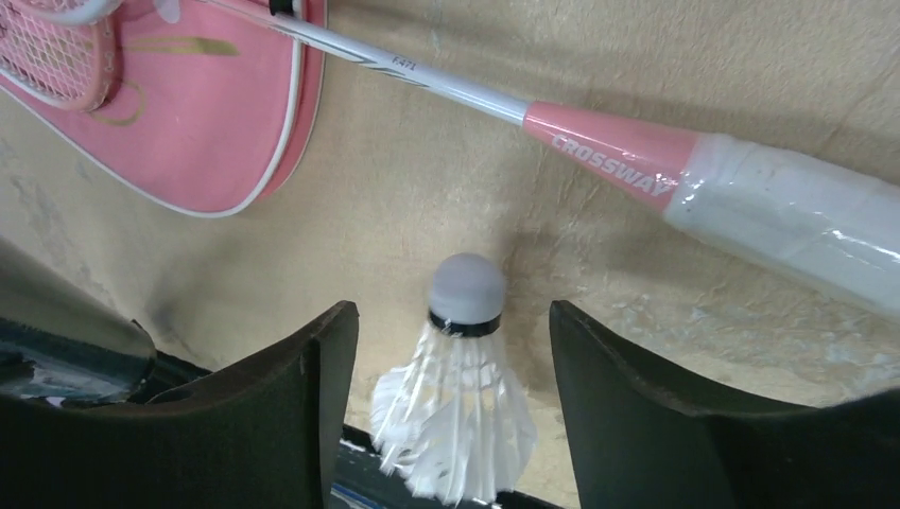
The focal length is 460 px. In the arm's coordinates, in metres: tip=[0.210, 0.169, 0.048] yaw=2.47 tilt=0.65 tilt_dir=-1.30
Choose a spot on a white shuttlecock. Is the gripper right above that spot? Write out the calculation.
White shuttlecock: pixel (464, 407)
Spot straight below the gripper: (467, 295)
Gap right in the picture ≈ 0.009 m
Gap up in the picture ≈ -0.037 m
Picture right, in the arm's axes = (cos(yaw), sin(yaw)) = (cos(2.47), sin(2.47)) = (-0.783, 0.622)
Picture up, in the arm's axes = (-sin(yaw), cos(yaw)) = (-0.622, -0.783)
Move = gap right × picture right + gap up × picture up = 0.009 × (-0.783, 0.622) + (-0.037) × (-0.622, -0.783) = (0.016, 0.035) m
Goal = tip + move = (0.210, 0.169) + (0.016, 0.035) = (0.226, 0.204) m
Distance to move = √(0.016² + 0.035²) = 0.038 m
Lined up (within 0.02 m)? 0.038 ≥ 0.02, so no
